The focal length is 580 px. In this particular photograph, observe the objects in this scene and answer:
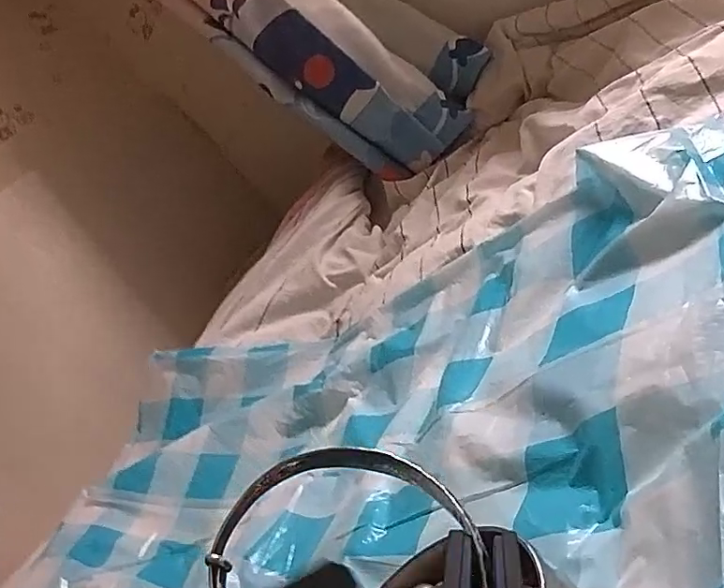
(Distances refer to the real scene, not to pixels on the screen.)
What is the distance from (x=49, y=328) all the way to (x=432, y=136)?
738mm

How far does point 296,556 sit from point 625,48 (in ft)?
2.304

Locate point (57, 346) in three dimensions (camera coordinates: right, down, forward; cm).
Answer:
(-55.6, 6.6, 94.1)

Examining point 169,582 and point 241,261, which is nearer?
point 169,582

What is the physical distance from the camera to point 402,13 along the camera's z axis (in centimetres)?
95.1

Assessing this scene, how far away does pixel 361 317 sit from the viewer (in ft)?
2.184

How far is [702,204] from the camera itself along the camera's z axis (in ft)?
0.973

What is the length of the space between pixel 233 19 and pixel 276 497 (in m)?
0.813

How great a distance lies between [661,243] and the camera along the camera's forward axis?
0.314 meters

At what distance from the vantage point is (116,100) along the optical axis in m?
1.262

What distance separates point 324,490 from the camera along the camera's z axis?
0.421 m

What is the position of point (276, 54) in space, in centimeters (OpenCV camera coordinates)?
(-15.8, -40.7, 91.5)

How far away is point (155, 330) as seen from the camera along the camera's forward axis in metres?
1.068

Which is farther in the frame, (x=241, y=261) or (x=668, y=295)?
(x=241, y=261)

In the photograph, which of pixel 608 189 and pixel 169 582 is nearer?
pixel 608 189

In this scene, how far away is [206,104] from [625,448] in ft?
4.311

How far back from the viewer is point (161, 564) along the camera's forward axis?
49.8 cm

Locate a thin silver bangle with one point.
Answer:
(328, 476)
